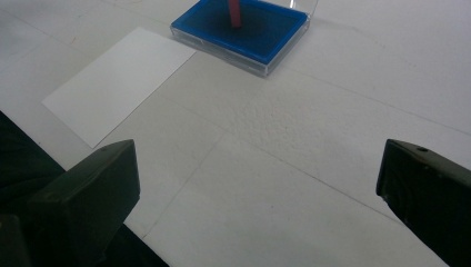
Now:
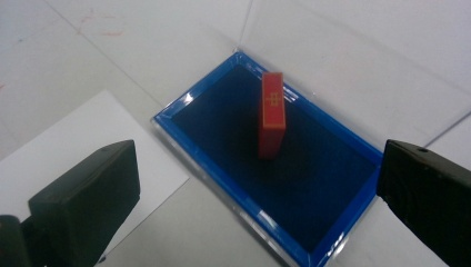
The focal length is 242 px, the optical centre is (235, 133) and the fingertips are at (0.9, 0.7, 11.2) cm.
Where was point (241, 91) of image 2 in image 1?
[218, 5]
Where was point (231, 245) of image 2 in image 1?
[221, 71]
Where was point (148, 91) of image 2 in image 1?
[165, 22]
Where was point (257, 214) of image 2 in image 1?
[235, 49]
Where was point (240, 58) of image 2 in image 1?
out of view
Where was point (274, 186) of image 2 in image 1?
[243, 37]
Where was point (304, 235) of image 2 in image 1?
[261, 51]
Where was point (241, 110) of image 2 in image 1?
[219, 12]
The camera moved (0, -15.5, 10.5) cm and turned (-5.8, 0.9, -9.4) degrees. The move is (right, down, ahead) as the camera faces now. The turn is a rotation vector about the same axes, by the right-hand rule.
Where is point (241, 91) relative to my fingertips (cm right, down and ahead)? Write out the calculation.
Same point in image 1: (218, 5)
Lens distortion: small
With the camera's turn undone = (218, 5) rotated by (5.8, -0.9, 9.4) degrees = (238, -30)
Parallax in y = -30 − 91 = -121 px
Pixels from centre = -30 − 133 = -163 px
Depth = (focal length × move down − pixels from centre × move ahead) ÷ parallax = (242 × (-15.5) − (-163) × 10.5) ÷ (-121) = (-3751 − (-1711.5)) ÷ (-121) = -2039.5 ÷ (-121) = 16.9 cm
Right of the camera = (x − centre x) × depth ÷ focal length = (241 − 235) × 16.9 ÷ 242 = 0.4 cm
Down from the camera = (y − centre y) × depth ÷ focal length = (91 − 133) × 16.9 ÷ 242 = -2.9 cm
Offset = (right, down, depth) − fingertips = (0.4, -2.9, 16.9) − (0.9, 0.7, 11.2) = (-0.5, -3.6, 5.7) cm
Between the fingers? no
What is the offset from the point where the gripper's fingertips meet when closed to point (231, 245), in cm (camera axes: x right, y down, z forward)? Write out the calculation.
Same point in image 1: (221, 71)
Lens distortion: small
With the camera's turn undone = (221, 71) rotated by (5.8, -0.9, 9.4) degrees = (229, 42)
Parallax in y = 42 − 245 = -203 px
Pixels from centre = 42 − 133 = -91 px
Depth = (focal length × move down − pixels from centre × move ahead) ÷ parallax = (242 × (-15.5) − (-91) × 10.5) ÷ (-203) = (-3751 − (-955.5)) ÷ (-203) = -2795.5 ÷ (-203) = 13.8 cm
Right of the camera = (x − centre x) × depth ÷ focal length = (231 − 235) × 13.8 ÷ 242 = -0.2 cm
Down from the camera = (y − centre y) × depth ÷ focal length = (245 − 133) × 13.8 ÷ 242 = 6.4 cm
Offset = (right, down, depth) − fingertips = (-0.2, 6.4, 13.8) − (0.9, 0.7, 11.2) = (-1.1, 5.7, 2.6) cm
Between the fingers? no
